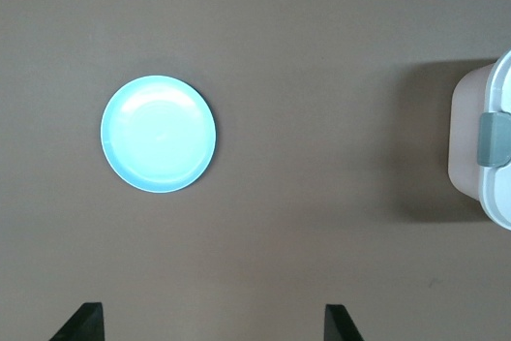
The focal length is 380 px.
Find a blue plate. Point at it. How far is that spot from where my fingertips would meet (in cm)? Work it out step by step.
Where the fingertips would meet: pixel (213, 325), depth ≈ 16.4 cm
Blue plate: pixel (158, 123), depth ≈ 60.1 cm
Ahead = object depth - fingertip depth = 60.1 - 16.4 = 43.7 cm
Right of the fingertips ≈ -11.6 cm
Down from the fingertips ≈ -15.8 cm
Distance = sqrt(ahead^2 + right^2 + down^2) = sqrt(43.7^2 + (-11.6)^2 + (-15.8)^2) = 47.9 cm
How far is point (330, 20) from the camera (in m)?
0.57
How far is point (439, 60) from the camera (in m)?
0.57
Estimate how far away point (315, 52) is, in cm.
57.6
